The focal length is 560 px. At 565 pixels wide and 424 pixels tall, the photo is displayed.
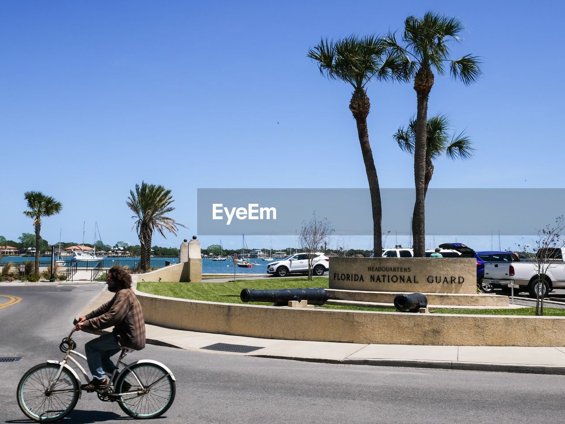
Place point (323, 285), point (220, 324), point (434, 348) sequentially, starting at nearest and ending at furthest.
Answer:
point (434, 348) → point (220, 324) → point (323, 285)

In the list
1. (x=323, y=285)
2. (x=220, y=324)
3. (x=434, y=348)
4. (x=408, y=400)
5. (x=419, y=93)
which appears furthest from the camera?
(x=323, y=285)

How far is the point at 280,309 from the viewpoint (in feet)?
42.3

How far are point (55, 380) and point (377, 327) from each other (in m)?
7.47

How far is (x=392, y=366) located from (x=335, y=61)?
13.1 m

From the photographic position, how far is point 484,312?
46.4 ft

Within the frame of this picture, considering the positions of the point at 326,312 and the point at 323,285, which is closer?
the point at 326,312

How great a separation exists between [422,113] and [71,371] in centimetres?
1501

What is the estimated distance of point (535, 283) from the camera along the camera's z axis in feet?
69.4

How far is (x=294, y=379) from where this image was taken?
8885 mm

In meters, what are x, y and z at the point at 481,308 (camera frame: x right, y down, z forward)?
(5.39, 2.62, 15.08)

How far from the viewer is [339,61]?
65.8 ft

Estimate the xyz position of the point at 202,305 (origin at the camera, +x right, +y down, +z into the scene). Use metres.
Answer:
(-2.04, 2.39, 14.14)

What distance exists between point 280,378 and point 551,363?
16.0 feet

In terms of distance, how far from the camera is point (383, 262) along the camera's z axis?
53.8ft

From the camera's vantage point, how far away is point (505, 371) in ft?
32.1

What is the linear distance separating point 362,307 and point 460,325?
389 centimetres

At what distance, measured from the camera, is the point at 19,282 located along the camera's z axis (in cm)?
3884

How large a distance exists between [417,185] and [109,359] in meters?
13.8

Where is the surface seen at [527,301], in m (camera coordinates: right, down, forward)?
(8.86, 3.24, 20.10)

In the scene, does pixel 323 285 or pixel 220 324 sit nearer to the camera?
pixel 220 324

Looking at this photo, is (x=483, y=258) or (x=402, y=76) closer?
(x=402, y=76)

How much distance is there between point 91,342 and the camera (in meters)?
6.38
